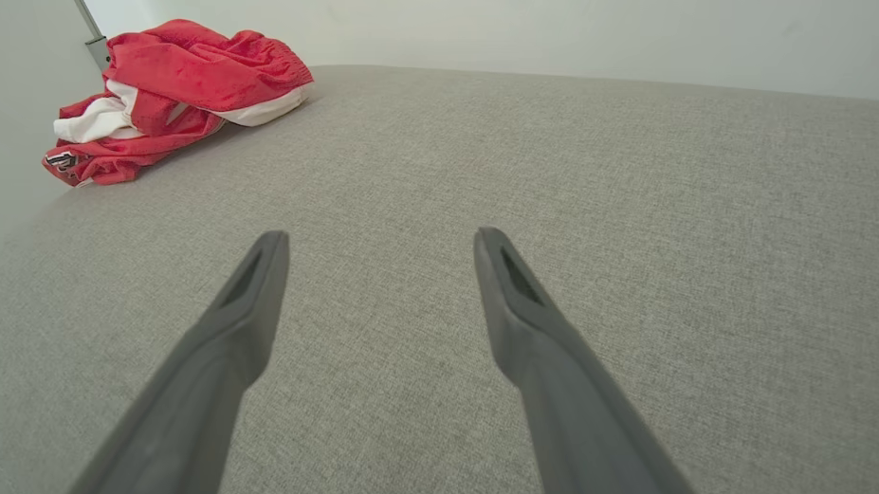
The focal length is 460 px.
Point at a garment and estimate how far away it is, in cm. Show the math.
Position in the image: (189, 78)
Endpoints: (57, 136), (279, 41)
Apparent span = √((279 - 57)² + (136 - 41)²) = 241 px
True span ≈ 22.2 cm
Distance from the camera = focal length × true span / apparent span = 460 × 22.2 / 241 = 42.4 cm
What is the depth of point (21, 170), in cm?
94.3
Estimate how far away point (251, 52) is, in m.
0.448
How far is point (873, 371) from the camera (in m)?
0.154
